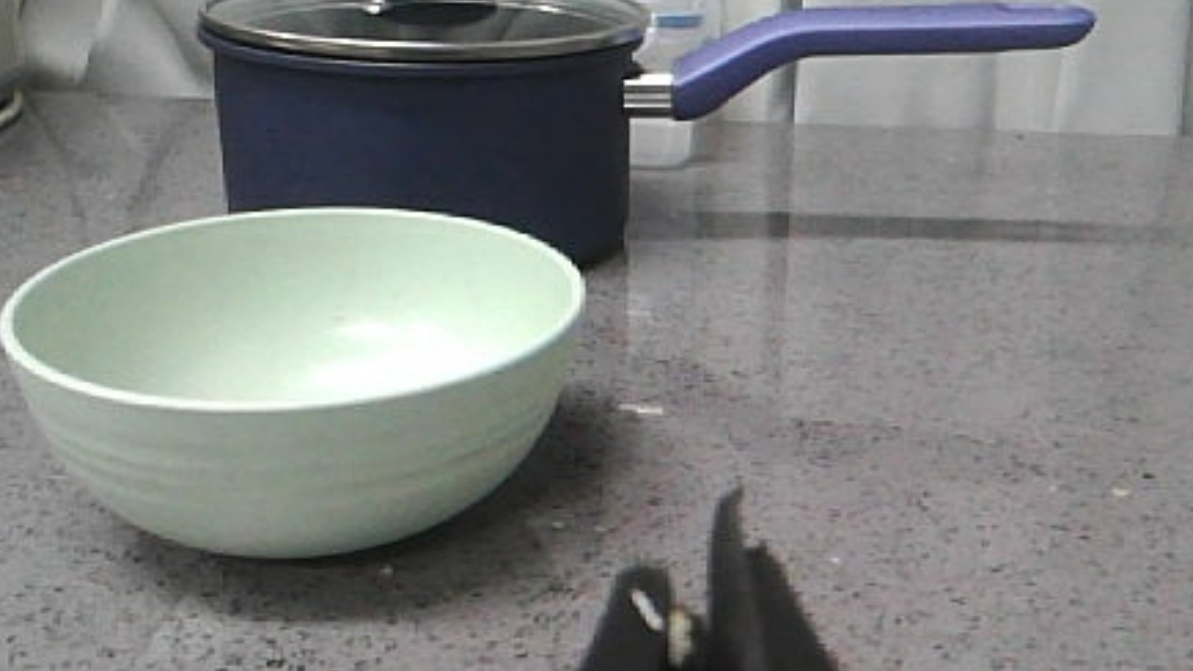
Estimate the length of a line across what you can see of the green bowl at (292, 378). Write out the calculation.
True size ~ 11.7 cm
Opposite edges: (17, 385), (564, 385)
Apparent size = 564 - 17 = 547 px
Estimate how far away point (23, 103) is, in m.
0.724
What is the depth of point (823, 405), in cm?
40.8
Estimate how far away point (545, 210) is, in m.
0.492
